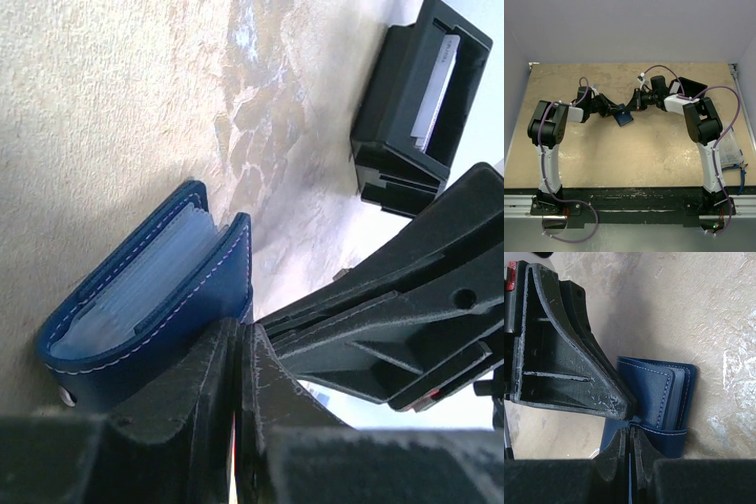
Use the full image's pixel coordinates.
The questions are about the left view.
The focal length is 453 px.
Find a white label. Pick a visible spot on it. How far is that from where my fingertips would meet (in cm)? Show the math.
Where the fingertips would meet: at (235, 329), depth ~ 14.8 cm
White label: at (436, 77), depth ~ 33.6 cm
Forward = object depth - fingertip depth = 33.6 - 14.8 = 18.8 cm
Right of the fingertips ~ 14.0 cm
Down from the fingertips ~ -15.7 cm
Total distance = sqrt(forward**2 + right**2 + down**2) = sqrt(18.8**2 + 14.0**2 + (-15.7)**2) = 28.2 cm
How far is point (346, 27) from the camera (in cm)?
25.4
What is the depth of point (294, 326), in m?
0.16
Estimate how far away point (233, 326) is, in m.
0.14
